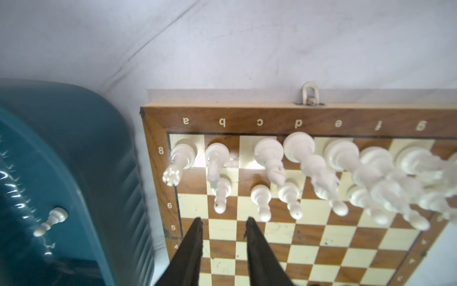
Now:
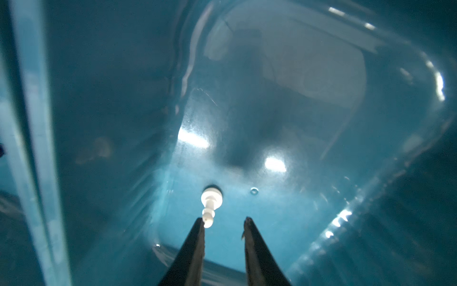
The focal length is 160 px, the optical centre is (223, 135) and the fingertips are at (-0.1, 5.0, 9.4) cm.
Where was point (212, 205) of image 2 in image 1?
[51, 221]
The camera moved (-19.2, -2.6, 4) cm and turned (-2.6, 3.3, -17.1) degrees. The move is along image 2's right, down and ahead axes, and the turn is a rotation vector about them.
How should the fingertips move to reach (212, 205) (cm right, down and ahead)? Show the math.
In image 1: (51, 221)
Lens distortion: small
With the camera's turn undone = (51, 221) rotated by (2.6, -3.3, 17.1) degrees = (15, 160)
Shift in x = 15 - 212 = -197 px
Pixels from centre = 15 - 223 = -208 px
Depth = (focal length · move right - pixels from centre · move ahead) / shift = (160 · (-19.2) - (-208) · 4) / (-197) = (-3072 - (-832)) / (-197) = -2240 / (-197) = 11.4 cm
Right of the camera ≈ -0.8 cm
Down from the camera ≈ 4.7 cm
Offset = (right, down, depth) - fingertips = (-0.8, 4.7, 11.4) - (-0.1, 5.0, 9.4) = (-0.7, -0.3, 2.0) cm
Between the fingers? no
